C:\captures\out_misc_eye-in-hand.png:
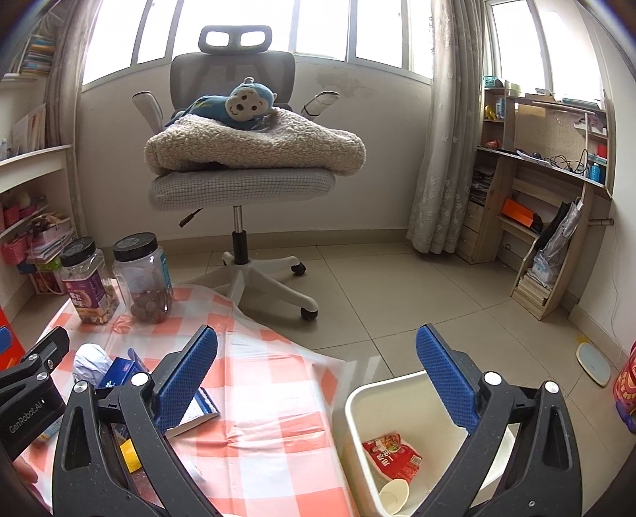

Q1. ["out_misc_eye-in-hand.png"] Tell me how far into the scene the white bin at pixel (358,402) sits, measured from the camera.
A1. about 0.311 m

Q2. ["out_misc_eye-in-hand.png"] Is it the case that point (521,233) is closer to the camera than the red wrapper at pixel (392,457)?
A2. no

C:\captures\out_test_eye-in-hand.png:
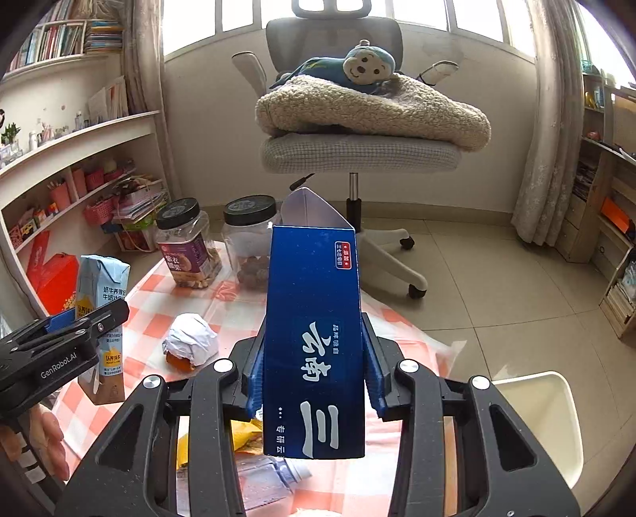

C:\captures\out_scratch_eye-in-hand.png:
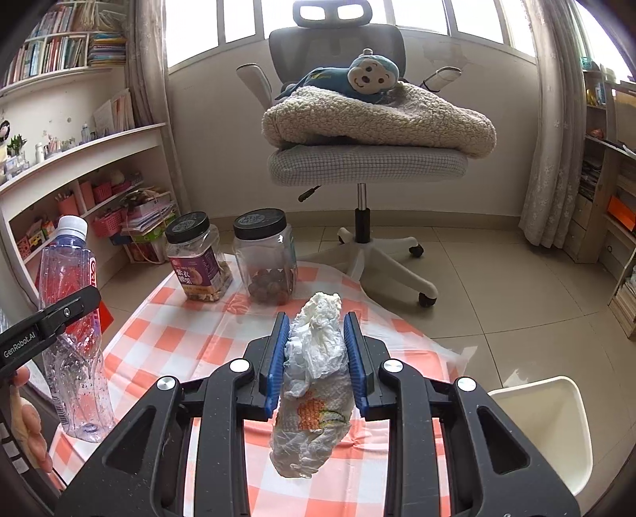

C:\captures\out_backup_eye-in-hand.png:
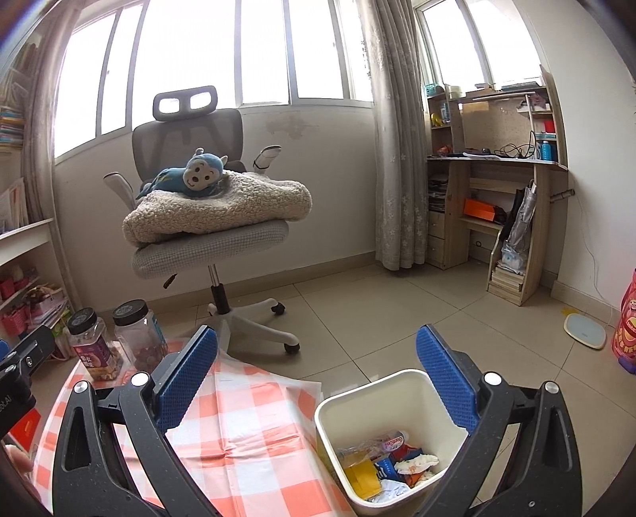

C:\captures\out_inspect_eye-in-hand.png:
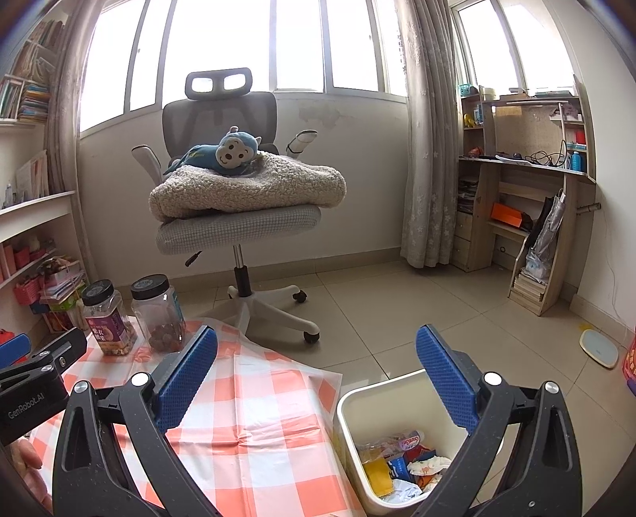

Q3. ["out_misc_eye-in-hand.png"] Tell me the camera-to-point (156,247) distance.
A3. about 0.379 m

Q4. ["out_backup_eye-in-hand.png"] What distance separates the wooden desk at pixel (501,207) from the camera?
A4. about 1.200 m

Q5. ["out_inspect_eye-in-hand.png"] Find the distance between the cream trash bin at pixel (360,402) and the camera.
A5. about 0.364 m

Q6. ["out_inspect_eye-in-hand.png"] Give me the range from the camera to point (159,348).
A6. about 0.450 m

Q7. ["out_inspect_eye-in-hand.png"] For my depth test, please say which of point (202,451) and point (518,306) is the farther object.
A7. point (518,306)

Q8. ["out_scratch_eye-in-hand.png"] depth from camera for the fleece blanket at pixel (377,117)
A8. about 0.410 m

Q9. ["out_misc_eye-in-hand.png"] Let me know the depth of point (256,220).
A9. about 1.291 m

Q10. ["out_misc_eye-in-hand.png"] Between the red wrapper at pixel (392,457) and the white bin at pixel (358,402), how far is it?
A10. about 0.237 m

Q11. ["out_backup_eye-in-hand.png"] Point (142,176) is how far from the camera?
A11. about 0.760 m

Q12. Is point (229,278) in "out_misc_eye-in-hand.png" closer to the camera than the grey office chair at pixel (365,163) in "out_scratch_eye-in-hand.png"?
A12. no

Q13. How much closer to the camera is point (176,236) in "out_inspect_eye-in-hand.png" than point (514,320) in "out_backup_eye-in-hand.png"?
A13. 0.324 m

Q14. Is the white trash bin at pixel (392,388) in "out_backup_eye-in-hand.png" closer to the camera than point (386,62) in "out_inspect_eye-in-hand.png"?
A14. yes

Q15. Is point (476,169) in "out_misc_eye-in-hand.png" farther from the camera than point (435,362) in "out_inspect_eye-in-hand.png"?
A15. yes

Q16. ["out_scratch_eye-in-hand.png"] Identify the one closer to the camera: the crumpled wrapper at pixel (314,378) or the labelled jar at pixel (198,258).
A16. the crumpled wrapper

